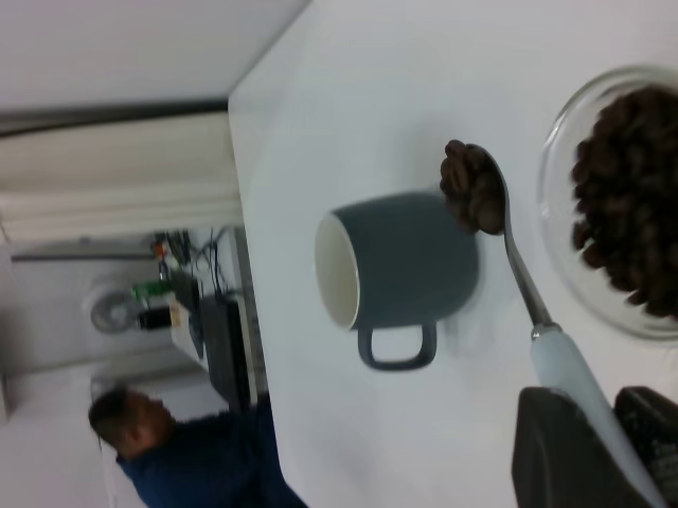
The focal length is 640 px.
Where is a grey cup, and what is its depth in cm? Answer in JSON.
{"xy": [396, 264], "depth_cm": 38.8}
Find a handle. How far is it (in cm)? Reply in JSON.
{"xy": [429, 338], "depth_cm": 44.8}
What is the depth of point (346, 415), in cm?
68.8
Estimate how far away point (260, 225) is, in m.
0.892
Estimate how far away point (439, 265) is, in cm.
39.8
